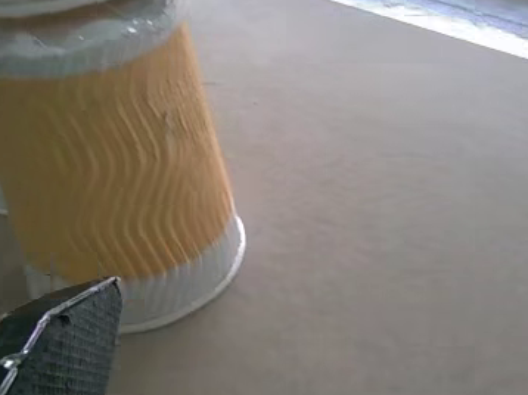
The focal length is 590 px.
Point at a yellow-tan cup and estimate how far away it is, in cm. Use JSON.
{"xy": [111, 162], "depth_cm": 14.3}
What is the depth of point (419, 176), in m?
0.22
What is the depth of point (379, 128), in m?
0.25
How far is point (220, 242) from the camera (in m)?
0.18
